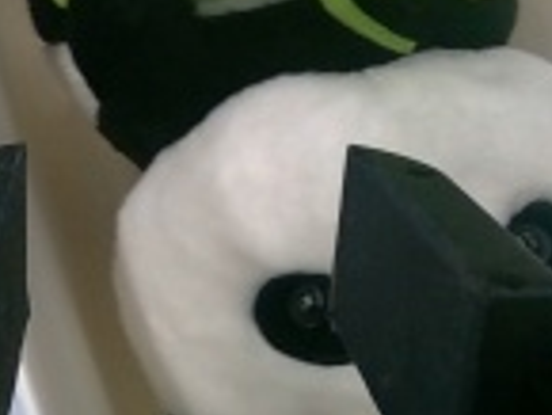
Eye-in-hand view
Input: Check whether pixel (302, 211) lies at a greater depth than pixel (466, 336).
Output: yes
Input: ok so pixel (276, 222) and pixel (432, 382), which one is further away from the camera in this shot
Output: pixel (276, 222)
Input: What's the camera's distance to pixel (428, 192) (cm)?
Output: 9.4 centimeters
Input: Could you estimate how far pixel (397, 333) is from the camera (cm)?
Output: 9.0 centimeters
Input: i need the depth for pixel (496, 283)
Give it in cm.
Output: 7.7 centimeters
